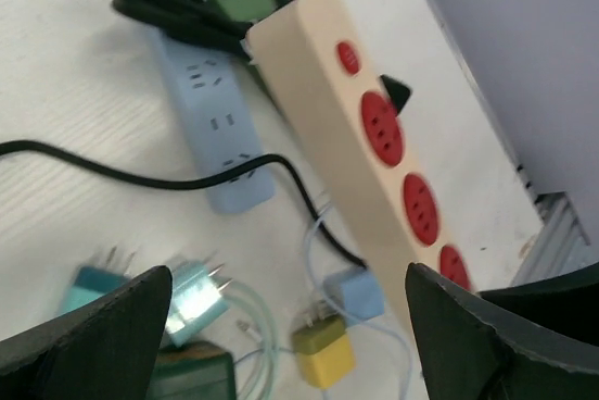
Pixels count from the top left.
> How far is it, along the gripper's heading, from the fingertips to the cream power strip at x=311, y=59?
Estimated 7.5 centimetres.
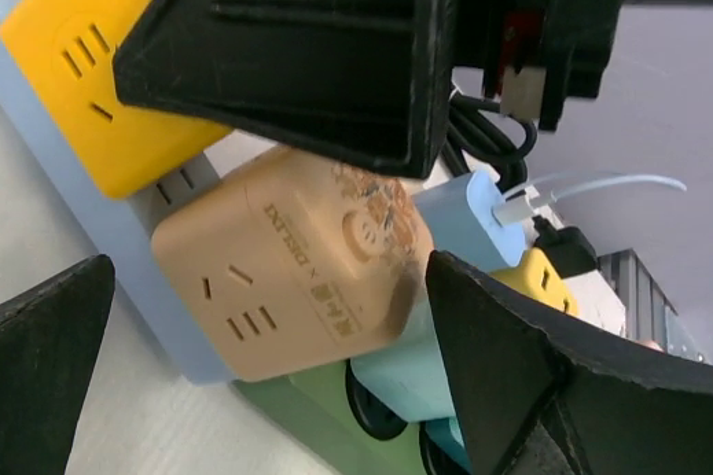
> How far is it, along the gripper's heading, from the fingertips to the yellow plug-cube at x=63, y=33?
Estimated 3.2 centimetres.
